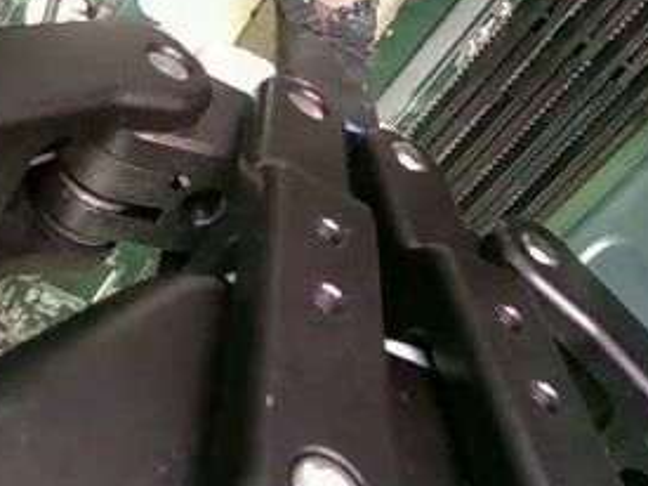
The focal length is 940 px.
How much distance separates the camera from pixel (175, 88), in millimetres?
Approximately 106 millimetres.
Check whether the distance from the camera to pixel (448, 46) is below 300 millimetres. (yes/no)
Yes.
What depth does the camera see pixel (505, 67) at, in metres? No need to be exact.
Approximately 0.19 metres.
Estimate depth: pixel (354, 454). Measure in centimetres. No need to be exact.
Approximately 7 centimetres.
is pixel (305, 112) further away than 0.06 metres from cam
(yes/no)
Yes.
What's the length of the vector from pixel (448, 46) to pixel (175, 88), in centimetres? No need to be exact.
Approximately 9 centimetres.
